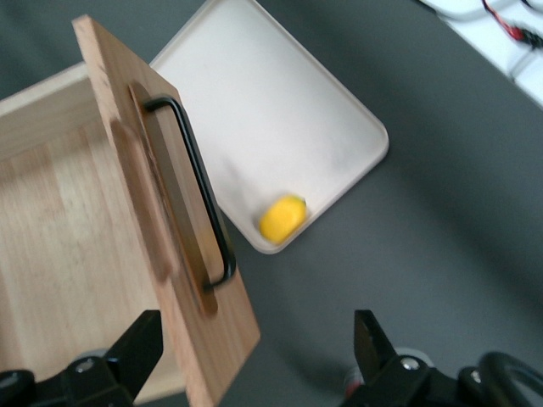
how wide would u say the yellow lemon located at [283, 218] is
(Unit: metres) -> 0.048 m
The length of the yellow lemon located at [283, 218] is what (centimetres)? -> 7.9 cm
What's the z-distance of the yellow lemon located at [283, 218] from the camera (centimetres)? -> 47.4 cm
